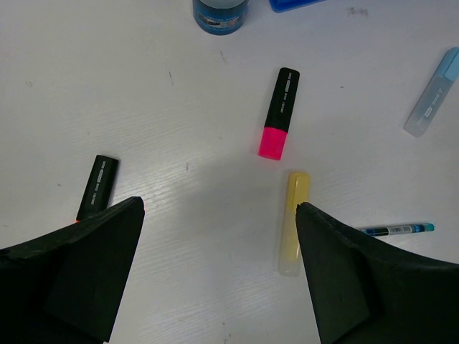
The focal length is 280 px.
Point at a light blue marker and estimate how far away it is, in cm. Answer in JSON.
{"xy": [432, 94], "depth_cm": 33.4}
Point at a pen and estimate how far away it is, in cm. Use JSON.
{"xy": [396, 229], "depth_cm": 33.1}
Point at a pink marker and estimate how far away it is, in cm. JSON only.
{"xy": [279, 115], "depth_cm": 31.3}
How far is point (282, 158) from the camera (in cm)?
32.7
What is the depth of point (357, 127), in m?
0.334
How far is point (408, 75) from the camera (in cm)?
34.1
